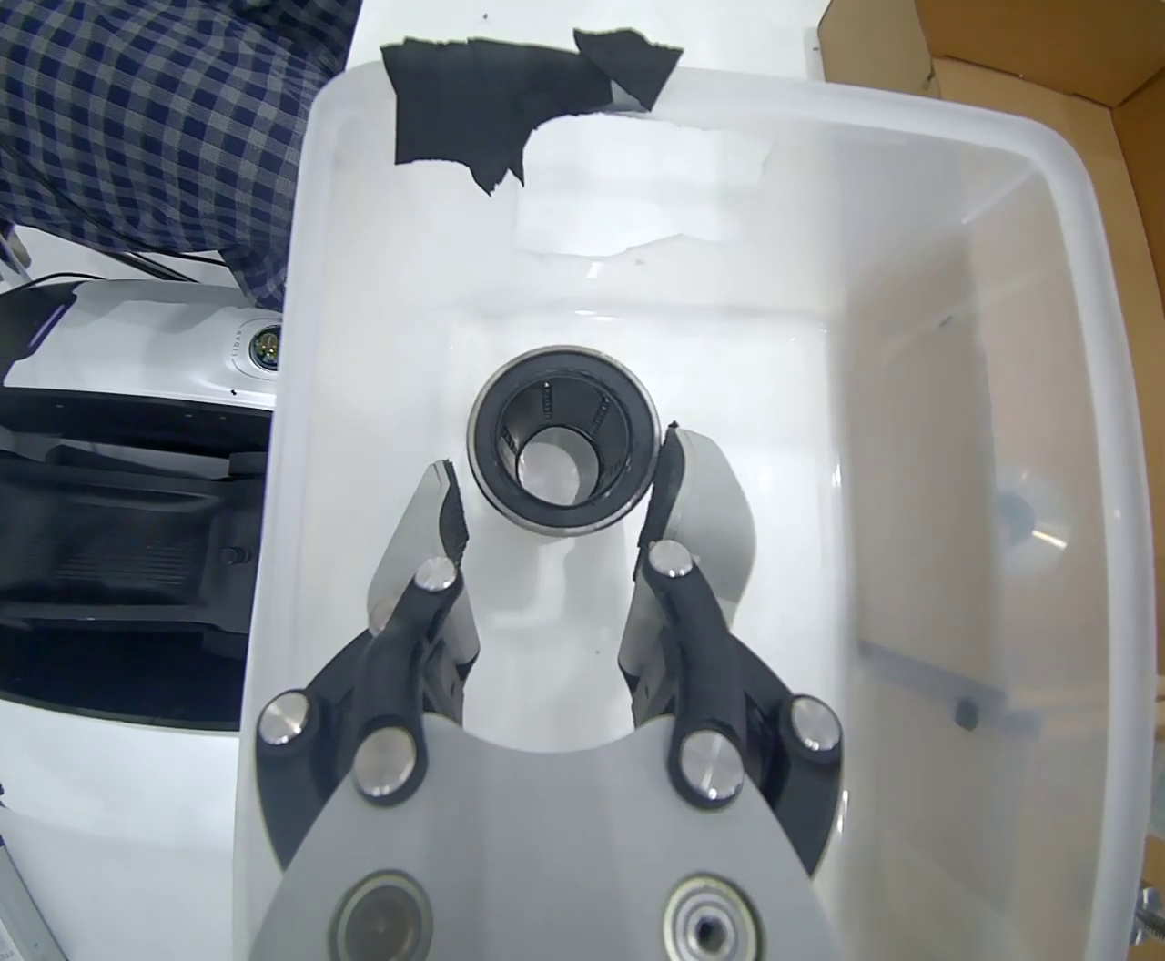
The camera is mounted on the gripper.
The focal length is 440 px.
[request] Quick check: width of the bearing?
[reply] 4.9 centimetres.
